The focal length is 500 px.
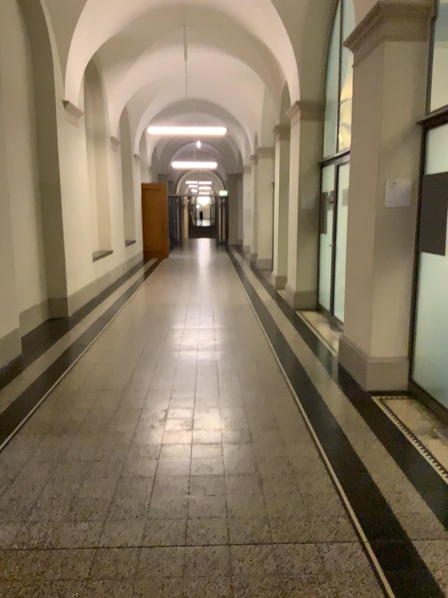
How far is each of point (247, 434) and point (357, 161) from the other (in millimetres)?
2382

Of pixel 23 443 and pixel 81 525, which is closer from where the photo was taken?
pixel 81 525

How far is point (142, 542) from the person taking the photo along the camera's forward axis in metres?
2.30

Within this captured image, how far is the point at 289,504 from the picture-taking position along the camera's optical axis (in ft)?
8.48

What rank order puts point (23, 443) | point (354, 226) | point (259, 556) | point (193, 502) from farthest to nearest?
point (354, 226) → point (23, 443) → point (193, 502) → point (259, 556)

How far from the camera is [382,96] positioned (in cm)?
388

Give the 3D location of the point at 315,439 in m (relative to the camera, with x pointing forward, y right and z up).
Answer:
(3.32, 0.60, -0.95)

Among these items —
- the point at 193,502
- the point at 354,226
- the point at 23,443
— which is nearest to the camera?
the point at 193,502

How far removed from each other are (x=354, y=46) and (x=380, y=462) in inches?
126

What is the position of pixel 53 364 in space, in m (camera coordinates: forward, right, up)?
(4.93, -1.70, -0.67)

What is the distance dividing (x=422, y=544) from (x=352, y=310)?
92.6 inches

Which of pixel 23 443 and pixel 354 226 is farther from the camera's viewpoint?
pixel 354 226

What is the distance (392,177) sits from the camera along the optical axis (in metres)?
3.99

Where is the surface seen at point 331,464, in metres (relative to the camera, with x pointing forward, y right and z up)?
(2.98, 0.64, -1.00)

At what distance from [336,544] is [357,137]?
311 centimetres

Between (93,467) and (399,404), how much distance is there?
7.74 ft

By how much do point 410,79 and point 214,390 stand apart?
9.62 ft

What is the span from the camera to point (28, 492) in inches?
106

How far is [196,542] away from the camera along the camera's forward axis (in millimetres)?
2297

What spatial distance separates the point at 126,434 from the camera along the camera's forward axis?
11.1 feet

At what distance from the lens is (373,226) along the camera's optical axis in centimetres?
406

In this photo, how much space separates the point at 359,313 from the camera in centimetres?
428

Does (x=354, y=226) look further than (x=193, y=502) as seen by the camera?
Yes
